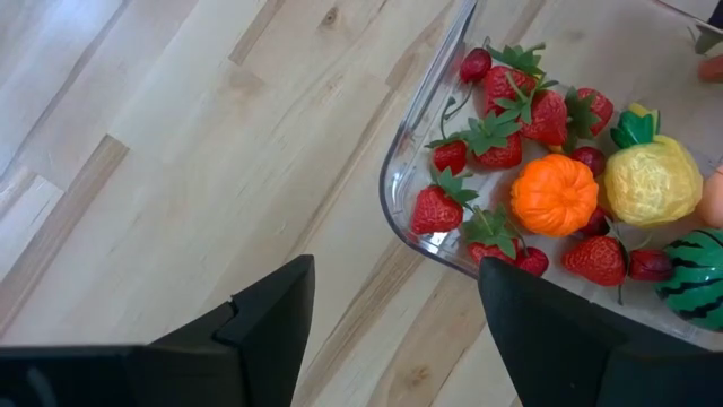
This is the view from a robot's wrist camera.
The distance from the camera to the yellow fruit located at (653, 179) is 21.3 centimeters.
From the spot at (246, 66) to the yellow fruit located at (653, 179) it is 27.8 centimeters.
From the viewpoint of this photo, the spot at (610, 367) is 5.7 centimeters away.
The spot at (148, 389) sits 3.7 centimeters from the camera.
